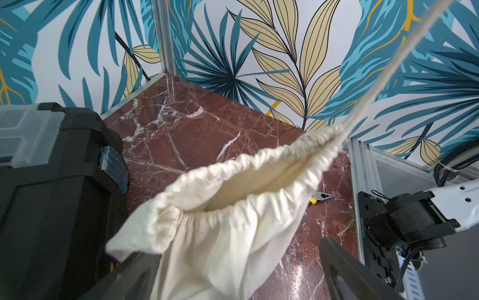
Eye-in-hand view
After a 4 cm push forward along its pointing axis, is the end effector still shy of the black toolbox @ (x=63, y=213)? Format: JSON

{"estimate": true}

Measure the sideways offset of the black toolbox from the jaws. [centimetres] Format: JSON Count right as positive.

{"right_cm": -17.6}

